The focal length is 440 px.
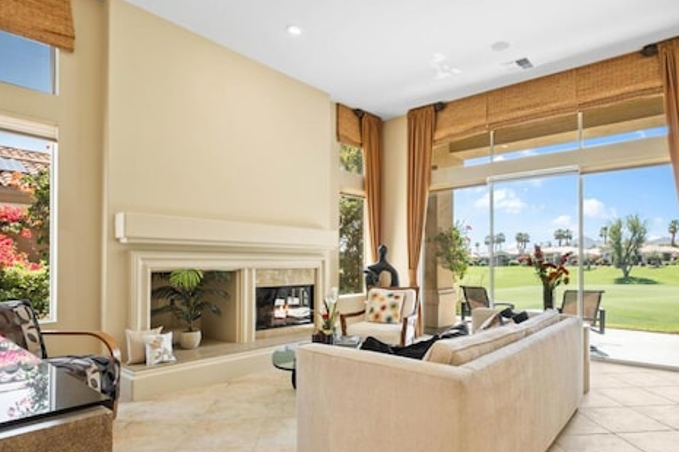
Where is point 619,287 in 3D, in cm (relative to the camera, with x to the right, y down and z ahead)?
(328, 72, 495)

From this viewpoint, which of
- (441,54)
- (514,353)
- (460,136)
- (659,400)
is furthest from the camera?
(460,136)

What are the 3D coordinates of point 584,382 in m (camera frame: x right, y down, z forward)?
(2.20, 1.40, 3.79)

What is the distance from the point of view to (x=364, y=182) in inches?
275

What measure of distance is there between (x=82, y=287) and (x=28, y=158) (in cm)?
118

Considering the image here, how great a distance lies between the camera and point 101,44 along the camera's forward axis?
13.6 feet

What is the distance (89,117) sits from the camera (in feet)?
13.5

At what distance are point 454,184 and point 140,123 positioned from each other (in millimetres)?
4175

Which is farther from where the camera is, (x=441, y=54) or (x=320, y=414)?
(x=441, y=54)

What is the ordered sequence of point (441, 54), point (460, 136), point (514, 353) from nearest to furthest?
point (514, 353) → point (441, 54) → point (460, 136)

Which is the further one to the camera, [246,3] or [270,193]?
[270,193]

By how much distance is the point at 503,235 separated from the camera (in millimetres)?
5942

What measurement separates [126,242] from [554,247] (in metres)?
4.76

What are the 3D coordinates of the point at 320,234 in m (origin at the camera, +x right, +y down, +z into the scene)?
(-0.22, 0.10, 5.63)

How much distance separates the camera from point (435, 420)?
174 cm

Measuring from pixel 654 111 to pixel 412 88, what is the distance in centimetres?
281

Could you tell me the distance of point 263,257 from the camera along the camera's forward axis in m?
5.13

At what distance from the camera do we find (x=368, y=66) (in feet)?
17.1

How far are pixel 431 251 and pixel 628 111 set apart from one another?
3196mm

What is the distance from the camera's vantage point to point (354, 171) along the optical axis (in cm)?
689

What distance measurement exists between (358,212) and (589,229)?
332 centimetres

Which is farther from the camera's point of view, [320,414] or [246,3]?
[246,3]

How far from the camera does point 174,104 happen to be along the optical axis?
4.47 meters
